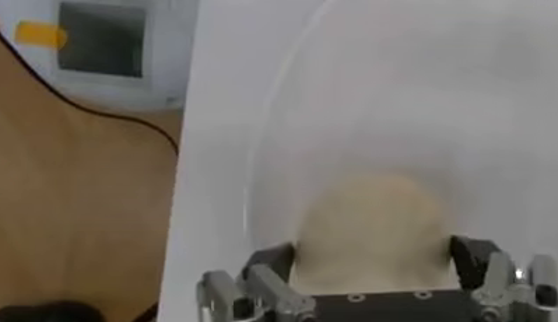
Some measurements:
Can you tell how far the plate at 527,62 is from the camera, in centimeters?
23.0 cm
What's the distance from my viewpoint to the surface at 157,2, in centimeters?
80.7 cm
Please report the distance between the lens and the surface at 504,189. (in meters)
0.235 m
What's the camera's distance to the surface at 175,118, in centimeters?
106.3 cm
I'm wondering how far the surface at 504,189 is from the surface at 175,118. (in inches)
35.6 in
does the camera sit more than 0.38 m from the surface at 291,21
Nope
